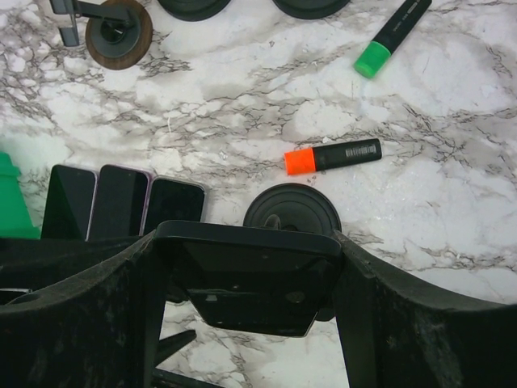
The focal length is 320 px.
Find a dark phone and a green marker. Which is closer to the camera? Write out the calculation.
Dark phone: at (119, 206), depth ≈ 39.6 cm
Green marker: at (401, 23), depth ≈ 33.9 cm
Comparison: 33.9 < 39.6
Closer to the camera: green marker
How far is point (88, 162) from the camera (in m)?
0.42
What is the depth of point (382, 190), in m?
0.35
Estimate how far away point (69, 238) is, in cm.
40.7
